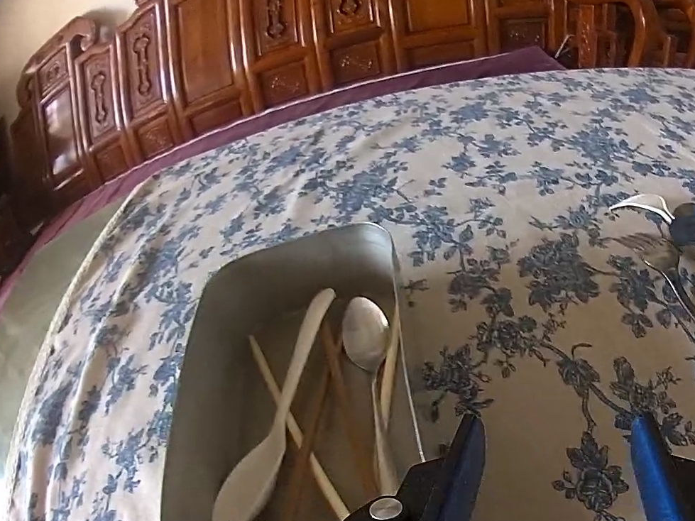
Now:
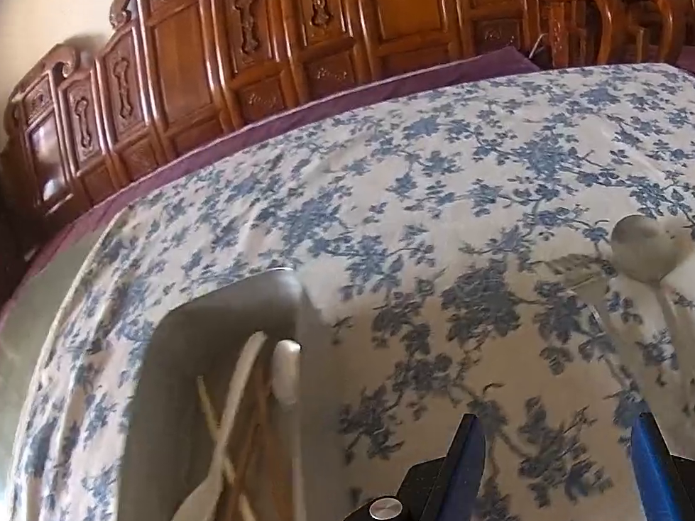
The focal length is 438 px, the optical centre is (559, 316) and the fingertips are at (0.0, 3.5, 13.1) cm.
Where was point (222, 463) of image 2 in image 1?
[286, 423]
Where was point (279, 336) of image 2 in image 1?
[351, 294]
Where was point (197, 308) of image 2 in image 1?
[255, 263]
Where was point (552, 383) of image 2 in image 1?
[636, 345]
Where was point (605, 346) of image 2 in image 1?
[681, 315]
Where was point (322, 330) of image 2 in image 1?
[401, 288]
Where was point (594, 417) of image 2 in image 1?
[678, 376]
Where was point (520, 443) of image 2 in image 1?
[612, 398]
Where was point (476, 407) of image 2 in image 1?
[566, 365]
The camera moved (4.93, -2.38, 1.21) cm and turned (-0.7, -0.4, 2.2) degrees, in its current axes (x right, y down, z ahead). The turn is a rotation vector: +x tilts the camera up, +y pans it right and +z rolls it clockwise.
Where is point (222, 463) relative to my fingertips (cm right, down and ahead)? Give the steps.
In image 1: (286, 423)
Lens distortion: too large to triangulate
Estimated depth ~ 18.0 cm
Right of the camera ~ -18.8 cm
Down from the camera ~ 8.2 cm
Offset = (right, down, depth) - fingertips = (-18.8, 8.2, 18.0) - (0.0, 3.5, 13.1) = (-18.8, 4.7, 4.9) cm
Between the fingers? no
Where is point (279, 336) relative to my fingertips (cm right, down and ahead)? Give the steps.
In image 1: (351, 294)
Lens distortion: too large to triangulate
Estimated depth ~ 24.3 cm
Right of the camera ~ -18.3 cm
Down from the camera ~ 1.3 cm
Offset = (right, down, depth) - fingertips = (-18.3, 1.3, 24.3) - (0.0, 3.5, 13.1) = (-18.3, -2.2, 11.2) cm
Between the fingers? no
